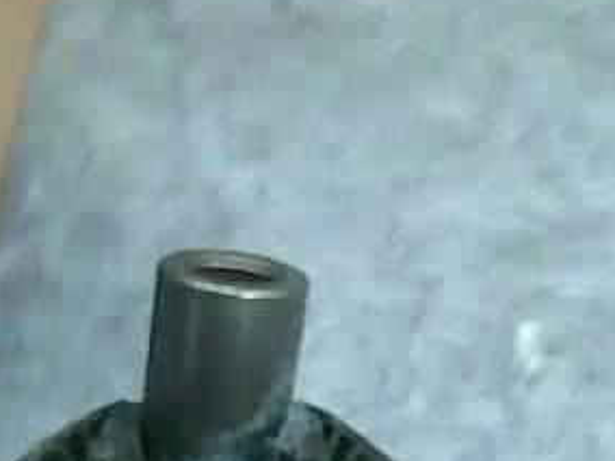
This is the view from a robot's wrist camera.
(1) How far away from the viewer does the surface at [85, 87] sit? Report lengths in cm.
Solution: 20.2 cm.
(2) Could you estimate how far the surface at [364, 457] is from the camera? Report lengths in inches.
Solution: 4.5 in.
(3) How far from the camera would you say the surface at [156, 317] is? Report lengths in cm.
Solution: 11.2 cm.
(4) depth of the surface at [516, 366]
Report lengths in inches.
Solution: 7.7 in.
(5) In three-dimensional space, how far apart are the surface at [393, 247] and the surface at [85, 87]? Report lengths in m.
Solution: 0.072 m.
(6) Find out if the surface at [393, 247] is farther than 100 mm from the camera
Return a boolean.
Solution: True
